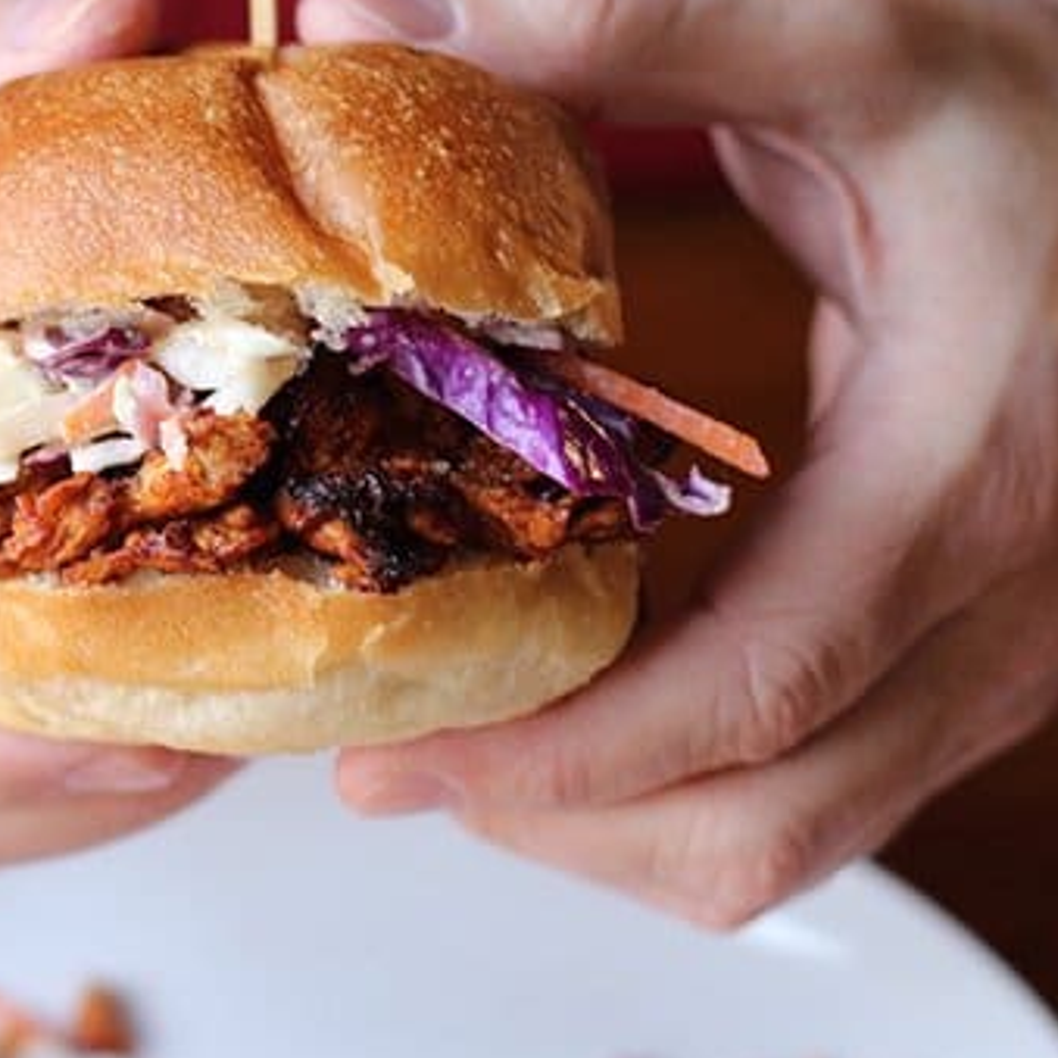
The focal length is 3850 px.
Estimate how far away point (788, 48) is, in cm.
52.9
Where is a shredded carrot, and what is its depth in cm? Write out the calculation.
Location: (660, 413)
Endpoints: (535, 354), (766, 466)
Size in pixels = √((766 − 535)² + (466 − 354)²) = 257 px
Actual size ≈ 3.3 cm
Distance = focal length × actual size ÷ size in pixels = 3850 × 3.3 ÷ 257 = 49.4 cm
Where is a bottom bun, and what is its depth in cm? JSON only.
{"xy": [257, 647], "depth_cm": 47.8}
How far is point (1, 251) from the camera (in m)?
0.482
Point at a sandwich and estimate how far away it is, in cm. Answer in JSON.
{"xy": [248, 410], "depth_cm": 47.8}
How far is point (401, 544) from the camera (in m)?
0.479
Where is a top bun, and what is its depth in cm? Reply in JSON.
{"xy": [248, 195], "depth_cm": 47.3}
